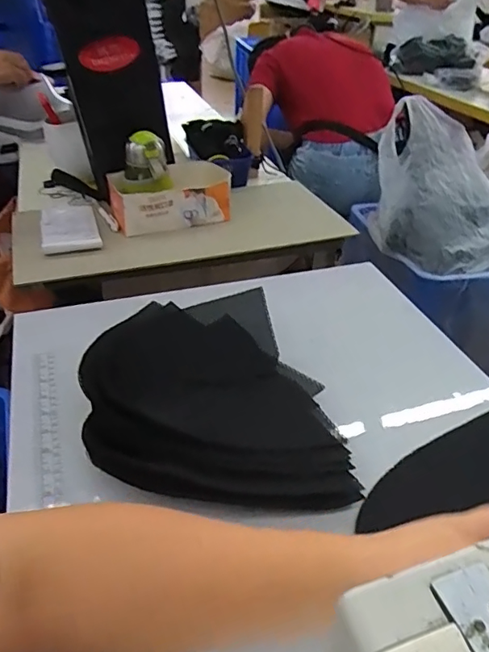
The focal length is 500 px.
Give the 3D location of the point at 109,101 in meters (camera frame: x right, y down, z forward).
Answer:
(-0.230, -0.382, 0.851)

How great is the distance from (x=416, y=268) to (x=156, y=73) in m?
0.691

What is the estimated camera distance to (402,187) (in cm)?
116.7

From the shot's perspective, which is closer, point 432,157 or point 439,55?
point 432,157

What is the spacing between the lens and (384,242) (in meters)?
1.185

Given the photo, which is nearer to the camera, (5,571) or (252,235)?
(5,571)

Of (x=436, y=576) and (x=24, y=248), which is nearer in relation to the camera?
(x=436, y=576)

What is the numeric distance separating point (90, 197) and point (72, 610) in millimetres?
749

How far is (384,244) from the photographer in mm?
1187

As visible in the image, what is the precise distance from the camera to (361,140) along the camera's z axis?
1411 millimetres

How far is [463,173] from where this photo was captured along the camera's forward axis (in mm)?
1173

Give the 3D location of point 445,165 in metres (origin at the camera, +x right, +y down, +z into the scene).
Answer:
(0.470, -0.374, 1.167)

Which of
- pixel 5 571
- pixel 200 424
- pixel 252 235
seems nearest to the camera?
pixel 5 571

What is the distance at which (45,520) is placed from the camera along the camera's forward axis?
11.53 inches

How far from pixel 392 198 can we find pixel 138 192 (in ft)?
2.166

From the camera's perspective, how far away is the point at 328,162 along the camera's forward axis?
146.4 centimetres

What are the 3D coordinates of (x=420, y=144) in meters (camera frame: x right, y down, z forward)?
(0.407, -0.419, 1.156)

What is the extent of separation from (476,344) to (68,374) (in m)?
1.041

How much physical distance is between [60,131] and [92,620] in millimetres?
815

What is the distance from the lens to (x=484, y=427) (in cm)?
52.9

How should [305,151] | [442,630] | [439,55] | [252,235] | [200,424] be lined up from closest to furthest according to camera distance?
1. [442,630]
2. [200,424]
3. [252,235]
4. [305,151]
5. [439,55]

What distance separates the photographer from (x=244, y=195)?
0.963m

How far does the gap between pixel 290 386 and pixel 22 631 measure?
1.010 feet
